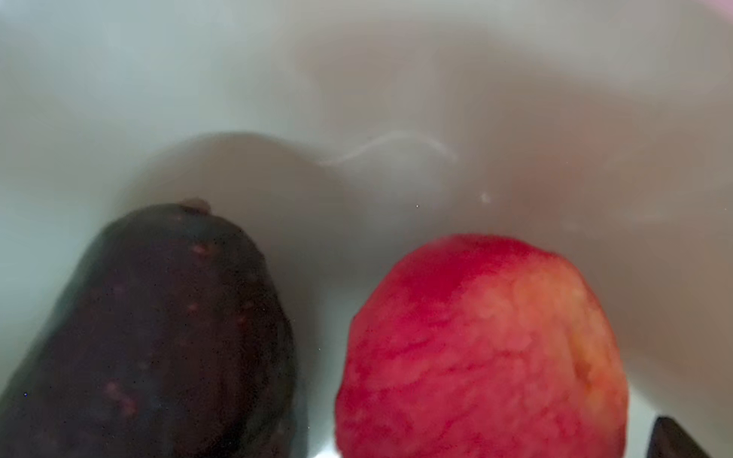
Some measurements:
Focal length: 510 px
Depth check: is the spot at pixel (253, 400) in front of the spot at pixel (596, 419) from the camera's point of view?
No
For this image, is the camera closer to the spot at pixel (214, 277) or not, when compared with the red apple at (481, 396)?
No
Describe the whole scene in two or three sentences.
Two pieces of produce rest against a pale, smooth surface that looks like the inside of a container. On the left is a dark, purplish-black one that looks like an avocado, and to its right is a rounder red one with a yellowish-orange patch and wrinkled skin. A small part of something dark shows at the bottom right corner.
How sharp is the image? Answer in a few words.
Soft and somewhat blurry
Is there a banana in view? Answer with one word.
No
